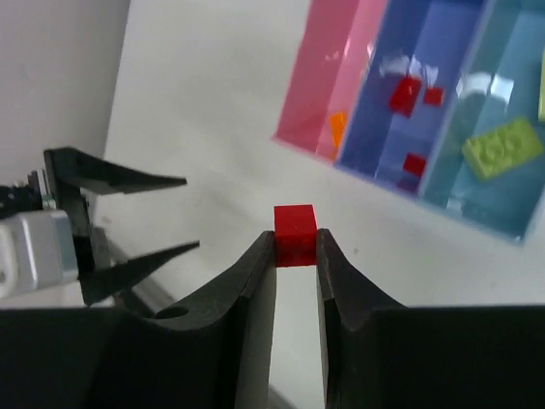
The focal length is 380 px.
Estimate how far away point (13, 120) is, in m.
0.633
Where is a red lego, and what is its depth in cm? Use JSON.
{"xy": [295, 220], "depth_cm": 14.8}
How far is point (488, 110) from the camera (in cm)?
30.8
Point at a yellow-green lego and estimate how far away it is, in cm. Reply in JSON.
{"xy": [497, 152], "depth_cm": 28.7}
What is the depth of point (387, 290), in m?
0.368
